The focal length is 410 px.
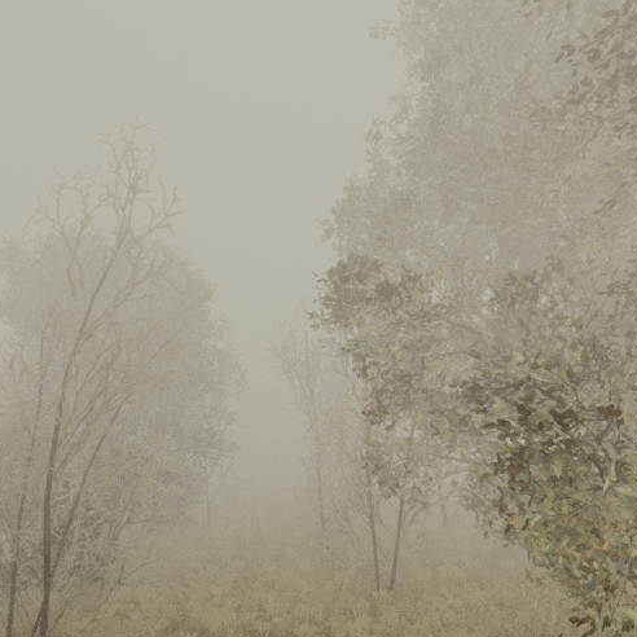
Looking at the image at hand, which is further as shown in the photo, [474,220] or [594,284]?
[474,220]

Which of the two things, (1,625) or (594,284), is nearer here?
(594,284)

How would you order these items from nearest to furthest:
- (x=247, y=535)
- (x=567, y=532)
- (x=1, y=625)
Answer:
(x=567, y=532)
(x=1, y=625)
(x=247, y=535)

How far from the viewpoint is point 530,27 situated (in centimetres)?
797

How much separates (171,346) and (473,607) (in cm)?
981

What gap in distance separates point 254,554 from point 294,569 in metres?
3.10

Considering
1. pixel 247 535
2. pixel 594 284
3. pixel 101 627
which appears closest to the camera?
pixel 594 284

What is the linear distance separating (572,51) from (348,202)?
8.54 metres

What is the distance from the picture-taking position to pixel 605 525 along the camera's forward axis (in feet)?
15.9

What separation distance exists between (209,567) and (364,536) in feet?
20.2

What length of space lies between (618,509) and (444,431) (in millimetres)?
2942

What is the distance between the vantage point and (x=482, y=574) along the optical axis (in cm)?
1038

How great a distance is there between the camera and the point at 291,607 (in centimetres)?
995

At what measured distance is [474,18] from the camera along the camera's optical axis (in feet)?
33.0

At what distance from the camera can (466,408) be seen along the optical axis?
31.4 feet

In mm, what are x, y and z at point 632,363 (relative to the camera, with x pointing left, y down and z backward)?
(-5486, 823, -7299)

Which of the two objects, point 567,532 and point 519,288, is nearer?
point 567,532

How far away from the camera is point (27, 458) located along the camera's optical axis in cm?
897

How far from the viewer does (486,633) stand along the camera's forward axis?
23.9 ft

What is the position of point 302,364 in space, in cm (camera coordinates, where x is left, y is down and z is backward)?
(79, 228, -1954)

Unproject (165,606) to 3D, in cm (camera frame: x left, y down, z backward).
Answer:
(358, 675, -907)

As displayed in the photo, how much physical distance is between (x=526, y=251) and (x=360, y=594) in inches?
397
